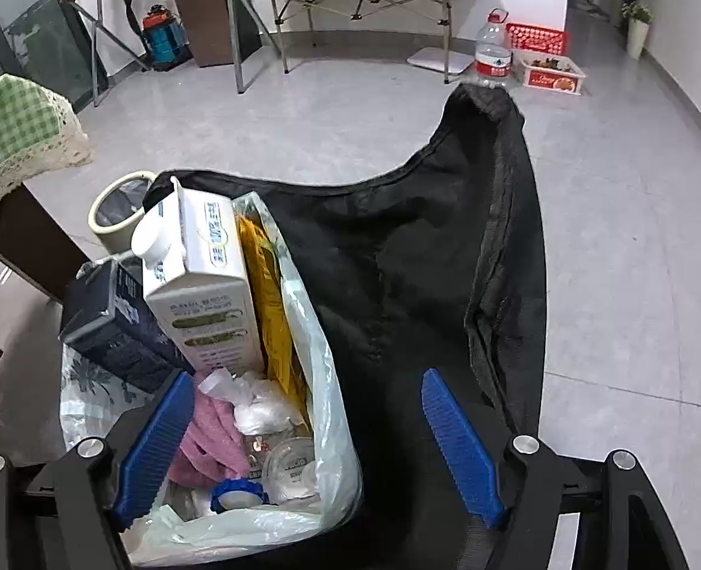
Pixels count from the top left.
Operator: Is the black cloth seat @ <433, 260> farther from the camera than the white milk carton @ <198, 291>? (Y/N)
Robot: Y.
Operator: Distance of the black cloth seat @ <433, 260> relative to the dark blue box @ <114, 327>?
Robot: ~26.1 centimeters.
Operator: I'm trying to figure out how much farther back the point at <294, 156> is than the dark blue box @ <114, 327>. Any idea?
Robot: ~99.1 centimeters.
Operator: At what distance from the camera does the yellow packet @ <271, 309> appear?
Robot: ~26.6 centimeters.
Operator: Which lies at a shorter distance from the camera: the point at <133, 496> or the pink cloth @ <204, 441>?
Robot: The point at <133, 496>.
